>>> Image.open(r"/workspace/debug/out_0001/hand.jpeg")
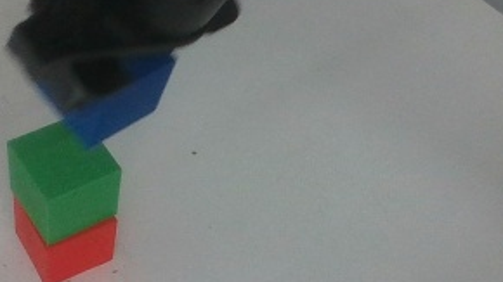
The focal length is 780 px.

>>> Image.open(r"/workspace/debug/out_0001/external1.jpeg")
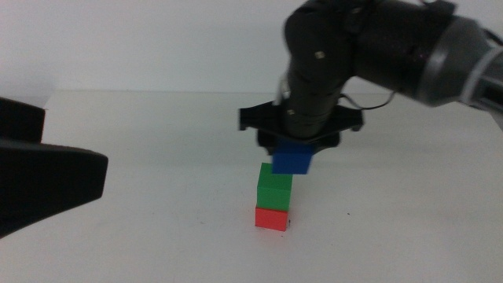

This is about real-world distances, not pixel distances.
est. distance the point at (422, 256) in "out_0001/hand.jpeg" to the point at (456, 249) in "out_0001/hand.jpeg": 30 millimeters
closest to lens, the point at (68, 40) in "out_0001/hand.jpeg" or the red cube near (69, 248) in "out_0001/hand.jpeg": the point at (68, 40) in "out_0001/hand.jpeg"
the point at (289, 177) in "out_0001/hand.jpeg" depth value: 606 millimeters
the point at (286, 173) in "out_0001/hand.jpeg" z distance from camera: 609 millimeters
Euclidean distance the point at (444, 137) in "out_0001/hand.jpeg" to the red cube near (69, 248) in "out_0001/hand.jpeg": 330 millimeters
